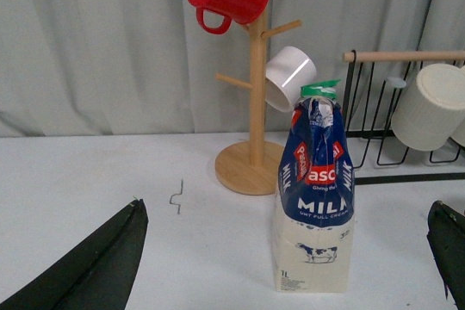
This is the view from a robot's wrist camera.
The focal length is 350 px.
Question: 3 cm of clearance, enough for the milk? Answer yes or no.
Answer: No.

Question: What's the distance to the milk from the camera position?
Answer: Approximately 27.1 cm.

